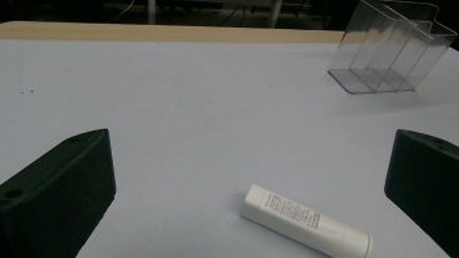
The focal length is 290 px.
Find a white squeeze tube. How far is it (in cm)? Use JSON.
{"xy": [283, 215], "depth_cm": 20.2}
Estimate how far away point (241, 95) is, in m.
0.334
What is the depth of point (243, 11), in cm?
216.9
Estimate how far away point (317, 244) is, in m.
0.199
